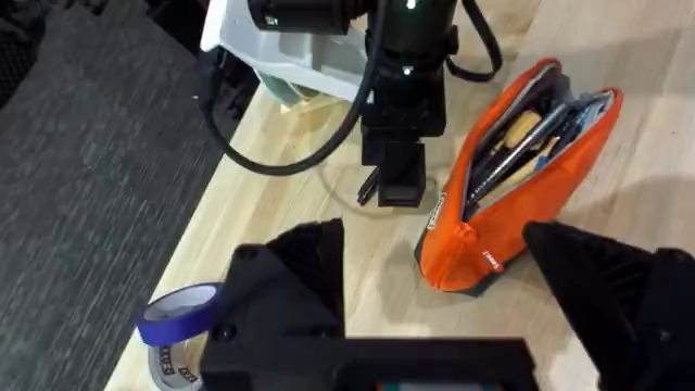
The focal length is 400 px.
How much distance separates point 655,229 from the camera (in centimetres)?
35.1

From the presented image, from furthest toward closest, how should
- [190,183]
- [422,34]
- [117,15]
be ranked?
[117,15], [190,183], [422,34]

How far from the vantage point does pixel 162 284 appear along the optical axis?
0.53m

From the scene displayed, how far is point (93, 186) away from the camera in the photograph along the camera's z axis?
1.92 m

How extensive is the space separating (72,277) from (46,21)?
1.71 m

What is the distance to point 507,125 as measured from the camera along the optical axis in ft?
1.27

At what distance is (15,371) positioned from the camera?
175.8 centimetres

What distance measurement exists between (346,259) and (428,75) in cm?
22.8

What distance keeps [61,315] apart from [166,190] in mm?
733

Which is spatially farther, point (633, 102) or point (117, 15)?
point (117, 15)

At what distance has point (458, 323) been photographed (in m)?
0.39

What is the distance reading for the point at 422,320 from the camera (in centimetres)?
39.9

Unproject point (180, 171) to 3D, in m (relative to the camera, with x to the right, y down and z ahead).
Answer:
(-0.721, -0.125, 1.744)

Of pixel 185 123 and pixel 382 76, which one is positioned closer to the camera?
pixel 382 76

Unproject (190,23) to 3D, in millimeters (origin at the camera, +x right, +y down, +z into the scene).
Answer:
(-508, -581, 1305)

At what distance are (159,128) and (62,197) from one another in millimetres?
635

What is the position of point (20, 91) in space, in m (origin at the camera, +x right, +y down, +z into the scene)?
(-1.935, -0.642, 2.357)

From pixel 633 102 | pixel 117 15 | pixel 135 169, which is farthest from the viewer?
pixel 117 15

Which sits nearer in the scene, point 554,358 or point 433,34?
point 433,34

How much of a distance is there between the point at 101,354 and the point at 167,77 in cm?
127.9

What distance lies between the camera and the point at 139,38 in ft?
6.84

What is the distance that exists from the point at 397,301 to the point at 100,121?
2.14 meters

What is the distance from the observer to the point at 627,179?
1.210ft
